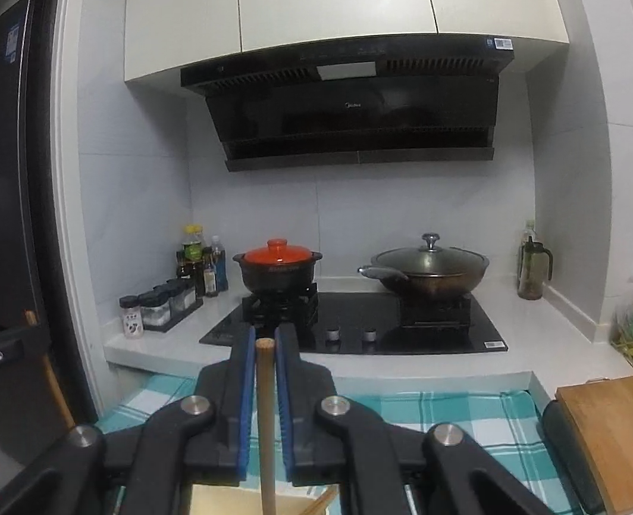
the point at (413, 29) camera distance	72 cm
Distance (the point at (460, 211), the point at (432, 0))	67 cm
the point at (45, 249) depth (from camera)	71 cm
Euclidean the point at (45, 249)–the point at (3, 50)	66 cm
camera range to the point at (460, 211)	115 cm
